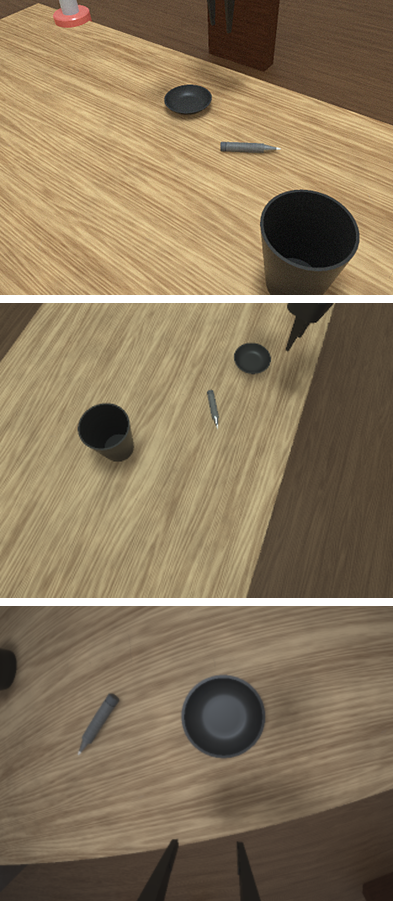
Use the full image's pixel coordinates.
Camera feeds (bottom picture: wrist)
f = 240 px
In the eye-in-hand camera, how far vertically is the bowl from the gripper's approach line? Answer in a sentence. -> To bring the jaws onto the bowl vertically in the wrist view, the gripper should travel 70 mm up.
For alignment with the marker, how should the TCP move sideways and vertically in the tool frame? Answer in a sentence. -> The alignment correction needed for the marker in the gripper's frame is 133 mm to the left and 71 mm up.
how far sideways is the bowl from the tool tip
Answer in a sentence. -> The left-right offset of the bowl with respect to the end effector is 10 mm to the right.
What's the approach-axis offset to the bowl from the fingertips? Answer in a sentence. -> For the fingertips to be even with the bowl, the arm must advance 122 mm.
